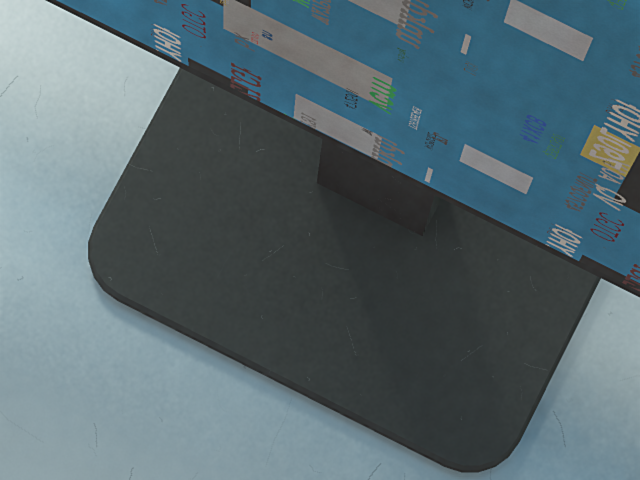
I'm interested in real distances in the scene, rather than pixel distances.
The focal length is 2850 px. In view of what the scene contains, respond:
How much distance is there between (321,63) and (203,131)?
0.229 m

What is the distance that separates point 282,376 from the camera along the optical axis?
1302mm

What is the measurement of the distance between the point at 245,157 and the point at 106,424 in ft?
0.458

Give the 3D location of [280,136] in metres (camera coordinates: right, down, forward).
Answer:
(-0.018, -0.048, 1.328)

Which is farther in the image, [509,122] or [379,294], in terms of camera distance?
[379,294]

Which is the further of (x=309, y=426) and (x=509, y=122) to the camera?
(x=309, y=426)

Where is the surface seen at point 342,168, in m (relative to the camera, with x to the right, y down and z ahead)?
(0.010, -0.032, 1.277)

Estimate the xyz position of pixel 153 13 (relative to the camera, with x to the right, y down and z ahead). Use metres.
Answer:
(-0.068, -0.092, 1.155)

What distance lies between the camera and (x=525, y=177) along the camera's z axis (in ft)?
3.658

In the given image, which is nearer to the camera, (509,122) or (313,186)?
(509,122)

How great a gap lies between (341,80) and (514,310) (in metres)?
0.235

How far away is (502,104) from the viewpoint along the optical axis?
104.4 centimetres

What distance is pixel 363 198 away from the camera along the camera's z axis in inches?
51.49

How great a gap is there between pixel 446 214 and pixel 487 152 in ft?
0.704

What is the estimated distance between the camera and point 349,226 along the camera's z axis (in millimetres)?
1319

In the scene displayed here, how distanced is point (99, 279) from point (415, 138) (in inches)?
9.02

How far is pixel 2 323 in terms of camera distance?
1.314m

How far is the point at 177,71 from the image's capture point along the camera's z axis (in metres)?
1.344

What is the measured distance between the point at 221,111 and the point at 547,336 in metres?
0.184

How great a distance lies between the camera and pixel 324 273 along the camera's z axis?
4.310 ft

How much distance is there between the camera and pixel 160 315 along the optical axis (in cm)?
130.7
